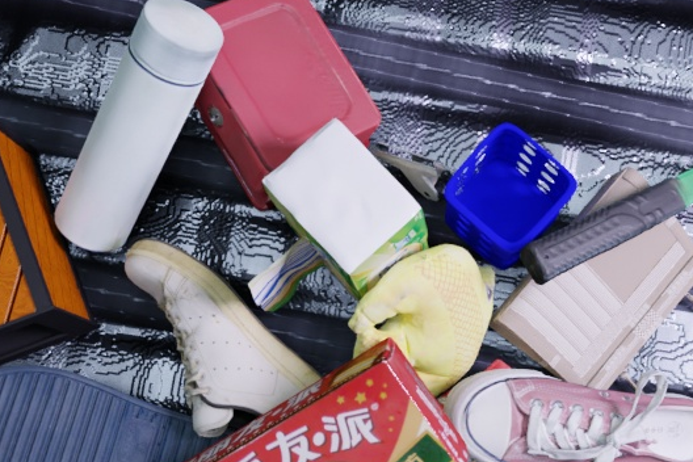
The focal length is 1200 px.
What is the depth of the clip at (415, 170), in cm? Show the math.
Opposite edges: (370, 147), (442, 193)
Real span ≈ 7.6 cm
Span in the image = √((442 − 370)² + (193 − 147)²) = 85 px
Distance from the camera = focal length × real span / span in the image = 1200 × 7.6 / 85 = 107.3 cm
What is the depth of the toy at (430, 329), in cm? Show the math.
Opposite edges: (491, 266), (427, 387)
Real span ≈ 11.3 cm
Span in the image = √((491 − 427)² + (387 − 266)²) = 137 px
Distance from the camera = focal length × real span / span in the image = 1200 × 11.3 / 137 = 99.0 cm
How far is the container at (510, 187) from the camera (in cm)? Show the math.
Opposite edges: (546, 147), (463, 242)
Real span ≈ 10.7 cm
Span in the image = √((546 − 463)² + (242 − 147)²) = 126 px
Distance from the camera = focal length × real span / span in the image = 1200 × 10.7 / 126 = 101.9 cm
